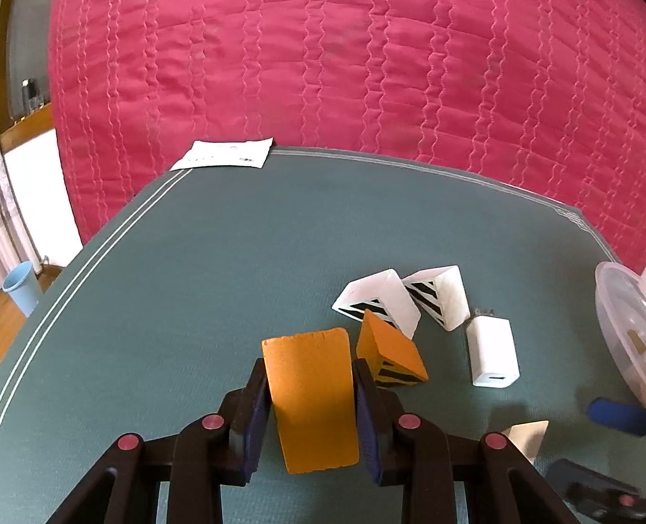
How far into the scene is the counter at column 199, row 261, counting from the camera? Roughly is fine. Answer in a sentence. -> The range from the camera to the counter at column 199, row 261 is 0.23 m.
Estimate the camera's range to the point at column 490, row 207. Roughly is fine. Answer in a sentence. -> The depth at the point at column 490, row 207 is 0.36 m.
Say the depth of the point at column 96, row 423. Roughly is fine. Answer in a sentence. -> The distance between the lens and the point at column 96, row 423 is 0.11 m.
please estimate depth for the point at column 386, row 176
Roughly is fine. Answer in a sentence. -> The depth at the point at column 386, row 176 is 0.39 m.
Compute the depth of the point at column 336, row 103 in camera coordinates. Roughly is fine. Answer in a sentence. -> The camera's distance to the point at column 336, row 103 comes out to 0.43 m.
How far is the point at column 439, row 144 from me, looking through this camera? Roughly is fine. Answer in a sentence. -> The estimated depth of the point at column 439, row 144 from the camera is 0.45 m.
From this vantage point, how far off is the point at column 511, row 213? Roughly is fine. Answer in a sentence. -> Seen from the camera, the point at column 511, row 213 lies at a depth of 0.36 m.
